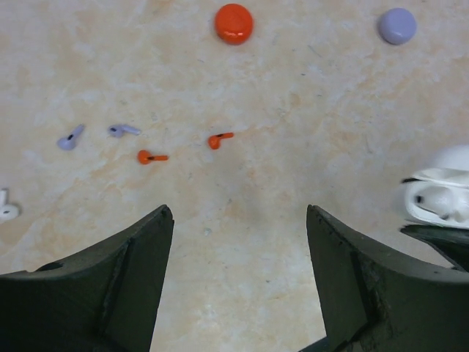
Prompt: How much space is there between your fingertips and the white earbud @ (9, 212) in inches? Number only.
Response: 10.9

